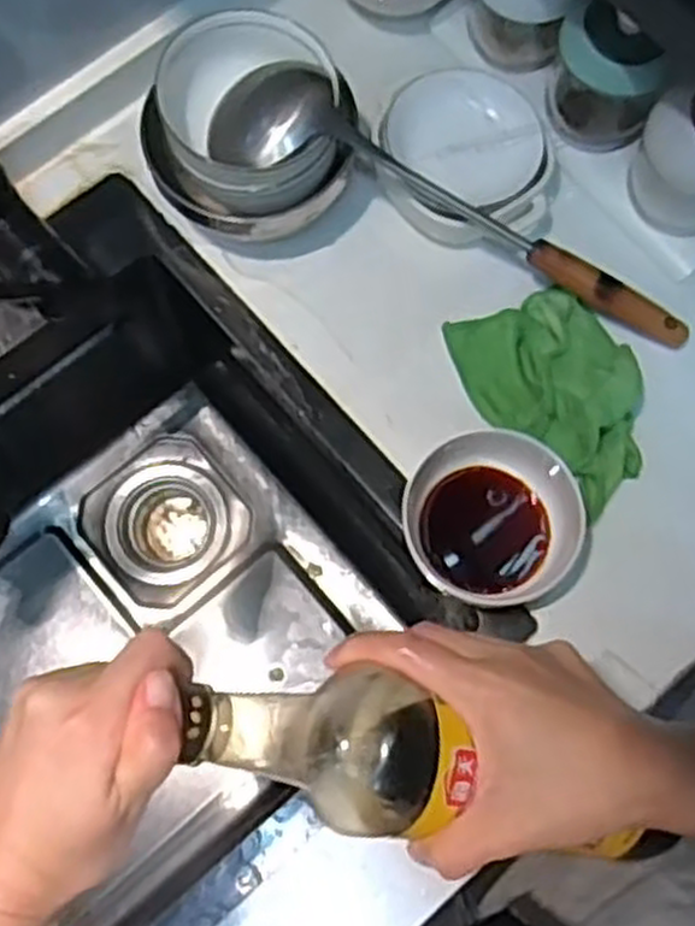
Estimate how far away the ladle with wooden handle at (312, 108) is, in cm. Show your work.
Edges: (210, 126), (688, 327)
True size ≈ 35.7 cm
Size in the image = √((688 - 210)² + (327 - 126)²) = 519 px
Focal length ≈ 930 px
Depth = focal length × true size / size in the image = 930 × 35.7 / 519 = 64.0 cm
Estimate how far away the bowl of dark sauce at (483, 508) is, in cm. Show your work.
Edges: (402, 519), (587, 519)
True size ≈ 12.0 cm
Size in the image = 587 - 402 = 185 px
Depth = focal length × true size / size in the image = 930 × 12.0 / 185 = 60.3 cm
